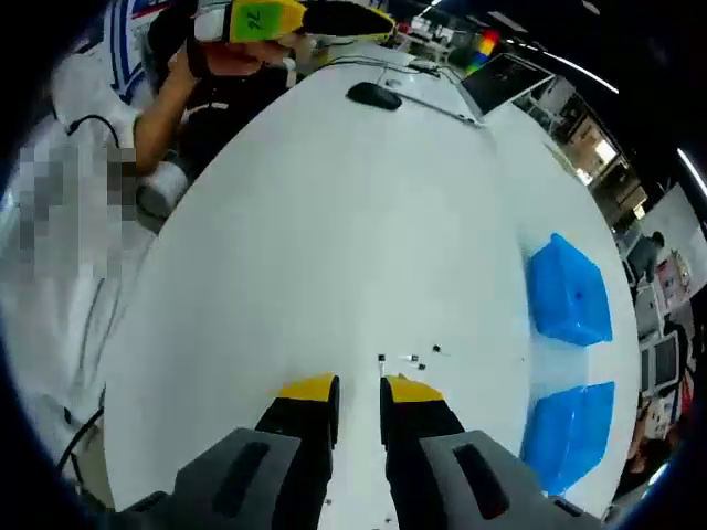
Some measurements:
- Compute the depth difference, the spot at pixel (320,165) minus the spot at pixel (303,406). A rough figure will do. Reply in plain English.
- Around 17 centimetres deeper.
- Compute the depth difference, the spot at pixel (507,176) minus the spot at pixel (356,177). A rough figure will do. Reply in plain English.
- Around 11 centimetres deeper.
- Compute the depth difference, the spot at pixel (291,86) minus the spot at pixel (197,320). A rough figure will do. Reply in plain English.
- Around 51 centimetres deeper.
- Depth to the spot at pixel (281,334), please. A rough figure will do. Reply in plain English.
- Looks like 16 centimetres.
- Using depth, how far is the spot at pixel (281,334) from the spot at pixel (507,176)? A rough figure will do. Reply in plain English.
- About 45 centimetres apart.
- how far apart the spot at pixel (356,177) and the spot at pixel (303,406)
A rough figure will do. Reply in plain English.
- It comes to 23 centimetres.
